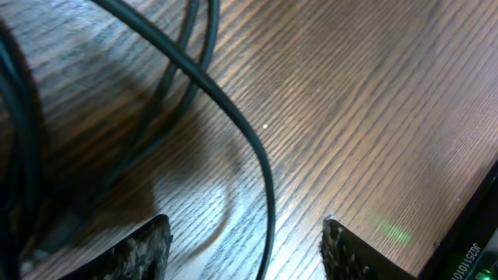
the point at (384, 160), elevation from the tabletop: 0 centimeters.
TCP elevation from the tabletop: 3 centimeters.
